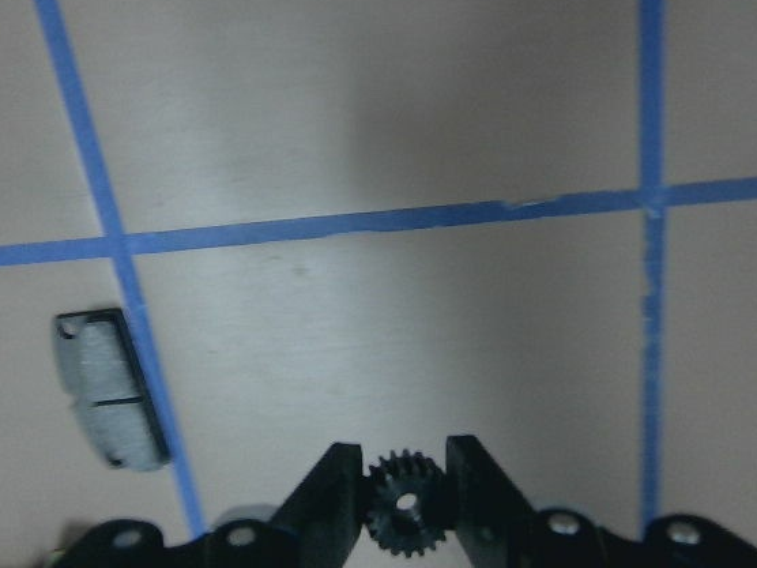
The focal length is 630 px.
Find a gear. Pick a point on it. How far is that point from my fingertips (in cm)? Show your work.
Where the fingertips would meet: at (401, 470), depth ≈ 16.0 cm
Gear: at (398, 507), depth ≈ 12.7 cm
Forward = object depth − fingertip depth = 12.7 − 16.0 = -3.3 cm
Right of the fingertips ≈ -0.3 cm
Down from the fingertips ≈ -0.4 cm
Straight-line distance = √(forward² + right² + down²) = √((-3.3)² + (-0.3)² + (-0.4)²) = 3.3 cm
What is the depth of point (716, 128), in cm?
23.2
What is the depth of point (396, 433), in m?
0.279
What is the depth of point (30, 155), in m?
0.244
